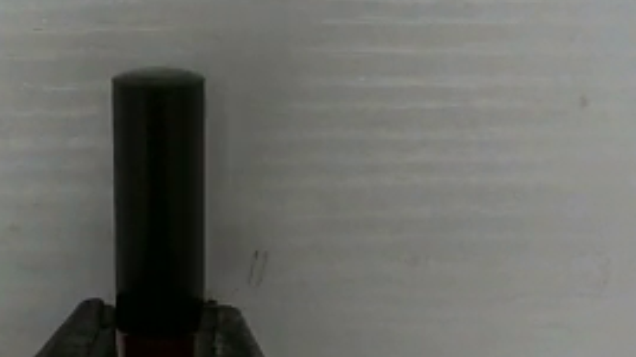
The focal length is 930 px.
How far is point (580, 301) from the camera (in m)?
0.155
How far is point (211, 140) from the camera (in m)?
0.149
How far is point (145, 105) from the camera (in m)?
0.126
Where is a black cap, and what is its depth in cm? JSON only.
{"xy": [157, 100], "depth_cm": 12.6}
